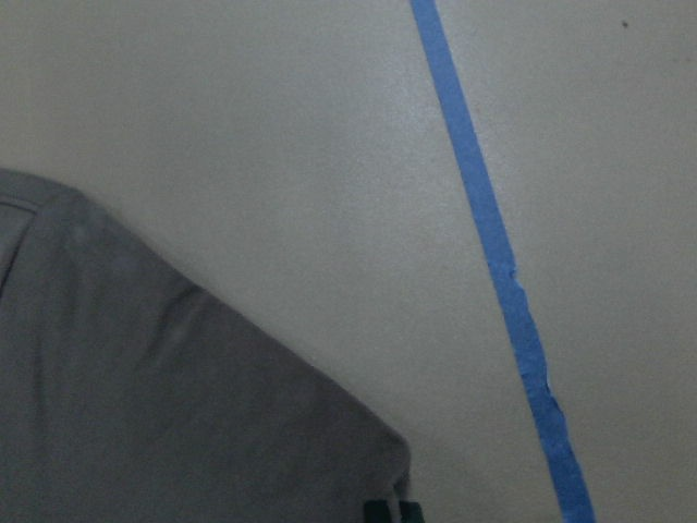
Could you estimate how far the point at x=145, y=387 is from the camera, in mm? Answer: Roughly 192mm
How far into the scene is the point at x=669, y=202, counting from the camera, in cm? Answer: Roughly 18.6cm
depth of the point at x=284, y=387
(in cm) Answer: Roughly 18.4cm
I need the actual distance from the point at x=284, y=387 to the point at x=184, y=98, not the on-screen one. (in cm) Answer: Roughly 13.5cm
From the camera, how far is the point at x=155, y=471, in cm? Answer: Roughly 18.3cm
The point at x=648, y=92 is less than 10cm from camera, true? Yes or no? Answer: No
